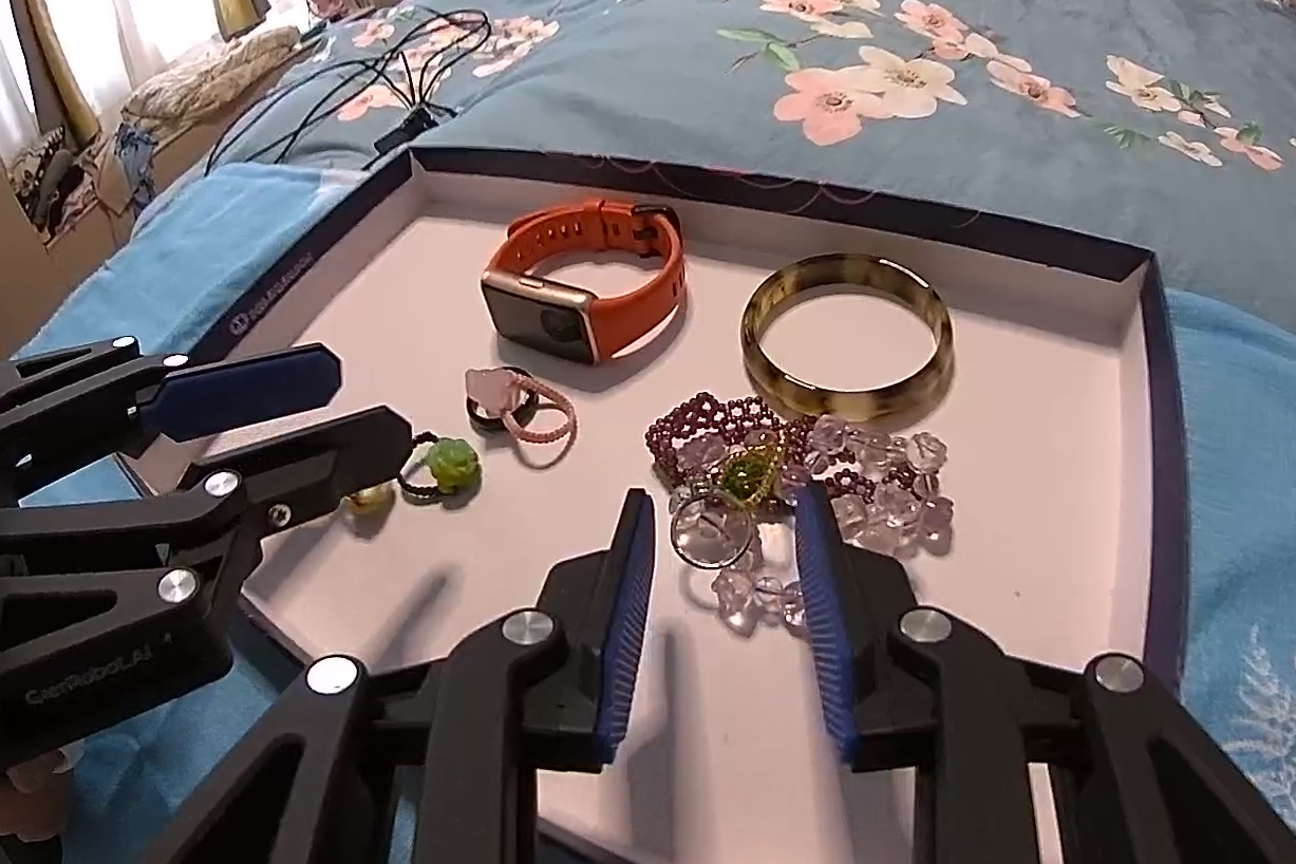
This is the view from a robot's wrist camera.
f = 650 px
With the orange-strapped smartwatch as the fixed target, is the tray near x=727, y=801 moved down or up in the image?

up

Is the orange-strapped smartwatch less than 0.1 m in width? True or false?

true

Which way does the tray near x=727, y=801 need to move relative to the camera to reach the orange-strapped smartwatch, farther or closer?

farther

